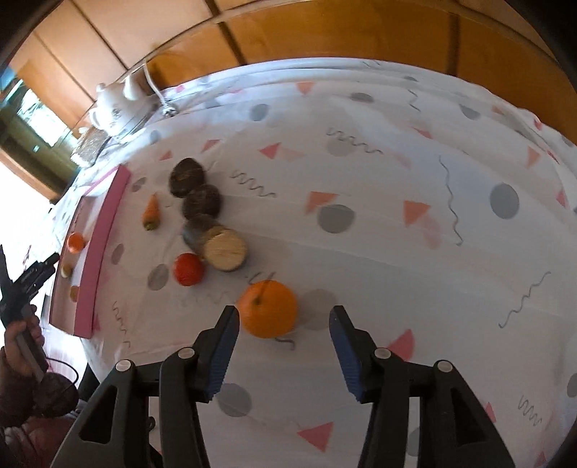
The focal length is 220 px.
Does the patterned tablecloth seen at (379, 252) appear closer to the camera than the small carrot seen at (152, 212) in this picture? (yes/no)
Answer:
yes
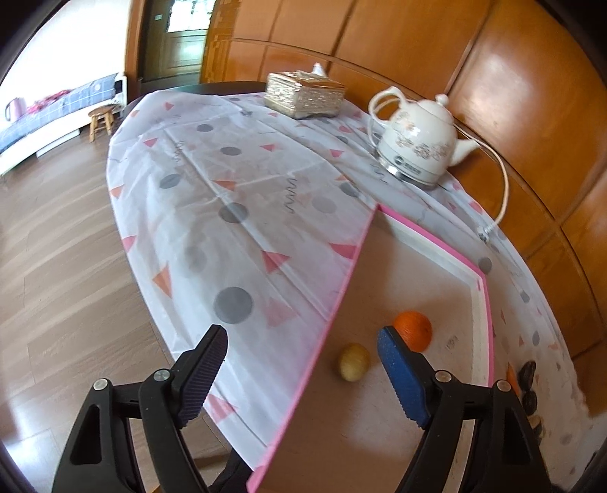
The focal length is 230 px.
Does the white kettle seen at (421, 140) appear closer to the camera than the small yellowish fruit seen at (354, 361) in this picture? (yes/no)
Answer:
no
